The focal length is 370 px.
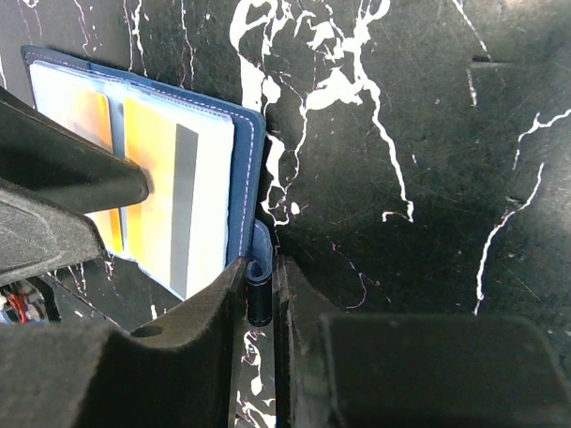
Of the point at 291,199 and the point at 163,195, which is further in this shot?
the point at 163,195

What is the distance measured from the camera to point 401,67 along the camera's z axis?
10.3 centimetres

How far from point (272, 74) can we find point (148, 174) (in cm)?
7.5

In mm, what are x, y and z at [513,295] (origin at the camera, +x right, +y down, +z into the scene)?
(67, 24, 108)

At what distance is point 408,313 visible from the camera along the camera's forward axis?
12.9 cm

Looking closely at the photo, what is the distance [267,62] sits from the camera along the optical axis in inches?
4.92

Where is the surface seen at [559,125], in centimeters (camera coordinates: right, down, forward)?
(6.6, -2.1, 8.9)

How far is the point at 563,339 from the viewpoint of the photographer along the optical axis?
0.104 metres

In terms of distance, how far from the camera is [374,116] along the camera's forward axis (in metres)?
0.112

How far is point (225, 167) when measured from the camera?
0.136 meters

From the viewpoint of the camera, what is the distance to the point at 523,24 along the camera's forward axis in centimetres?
8.6

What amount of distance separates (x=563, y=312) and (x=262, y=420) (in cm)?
16.2

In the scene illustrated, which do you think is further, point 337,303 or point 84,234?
point 337,303

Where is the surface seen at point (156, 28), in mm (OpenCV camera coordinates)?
(-52, -74, 147)

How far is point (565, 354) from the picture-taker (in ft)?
0.345

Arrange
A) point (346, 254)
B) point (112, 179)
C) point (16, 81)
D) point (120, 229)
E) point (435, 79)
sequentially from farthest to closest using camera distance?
point (16, 81) → point (120, 229) → point (112, 179) → point (346, 254) → point (435, 79)

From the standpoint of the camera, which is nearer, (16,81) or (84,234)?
(84,234)

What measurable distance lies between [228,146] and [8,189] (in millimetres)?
67

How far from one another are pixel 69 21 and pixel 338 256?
0.167 meters

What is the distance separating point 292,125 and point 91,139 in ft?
0.362

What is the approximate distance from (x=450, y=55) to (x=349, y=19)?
0.030 metres

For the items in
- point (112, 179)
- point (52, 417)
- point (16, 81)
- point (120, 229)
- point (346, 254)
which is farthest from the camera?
point (16, 81)

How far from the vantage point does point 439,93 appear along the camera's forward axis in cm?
10.0
